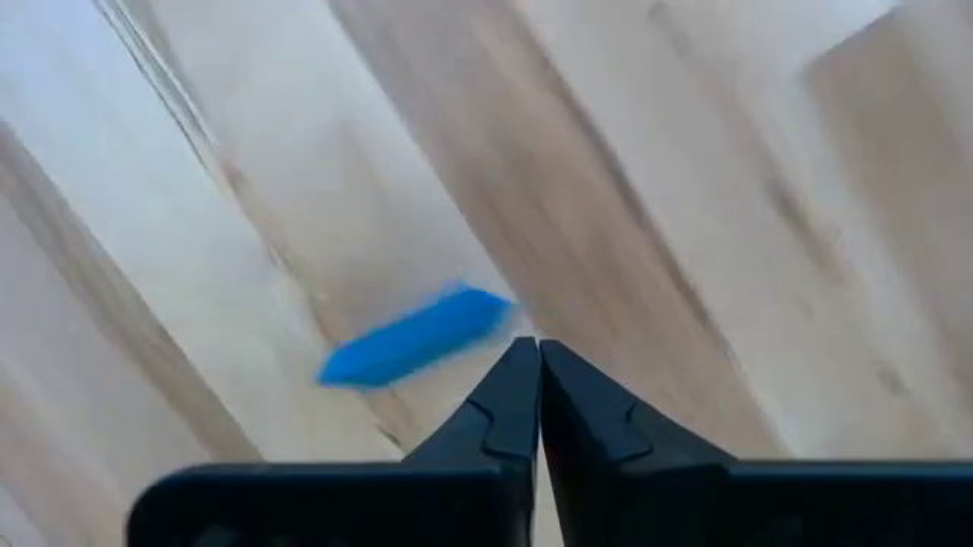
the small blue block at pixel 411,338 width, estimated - 1.7 centimeters
